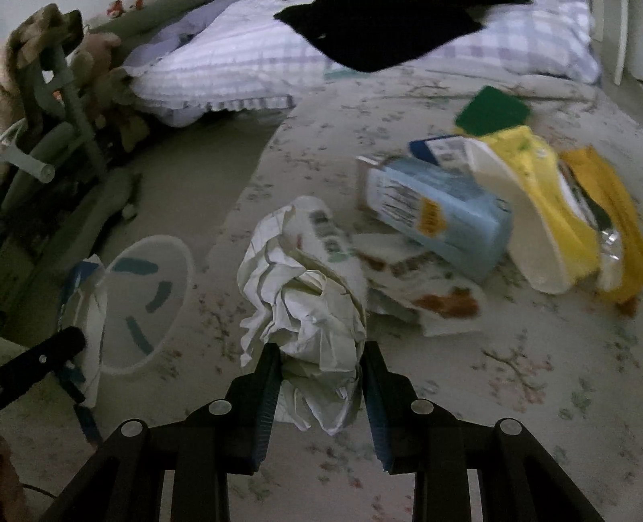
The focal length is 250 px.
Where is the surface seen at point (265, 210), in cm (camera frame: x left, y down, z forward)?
(5.0, -5.4, 24.4)

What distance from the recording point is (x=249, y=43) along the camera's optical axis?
38.8cm

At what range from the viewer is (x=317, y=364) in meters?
0.099

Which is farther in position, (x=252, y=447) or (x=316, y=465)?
(x=316, y=465)

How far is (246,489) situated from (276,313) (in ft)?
0.454

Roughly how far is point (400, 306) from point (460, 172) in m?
0.119

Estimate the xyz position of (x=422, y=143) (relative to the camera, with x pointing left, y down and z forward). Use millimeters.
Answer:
(-90, -108, 202)

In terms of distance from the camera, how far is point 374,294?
16.6 cm

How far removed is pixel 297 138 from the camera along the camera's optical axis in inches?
11.22

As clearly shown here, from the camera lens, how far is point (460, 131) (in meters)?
0.192

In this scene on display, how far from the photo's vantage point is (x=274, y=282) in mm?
112

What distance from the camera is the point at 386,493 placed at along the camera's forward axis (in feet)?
0.373

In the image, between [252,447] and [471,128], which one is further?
[471,128]

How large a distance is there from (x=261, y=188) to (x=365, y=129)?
129 mm

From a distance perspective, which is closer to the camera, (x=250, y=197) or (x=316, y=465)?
(x=316, y=465)

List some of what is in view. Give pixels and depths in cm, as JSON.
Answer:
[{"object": "pale blue carton", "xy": [438, 214], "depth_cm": 14.8}, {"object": "floral bedspread", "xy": [522, 394], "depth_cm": 12.1}]

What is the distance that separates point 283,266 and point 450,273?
11.0 cm

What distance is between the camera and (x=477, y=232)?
13.3 centimetres
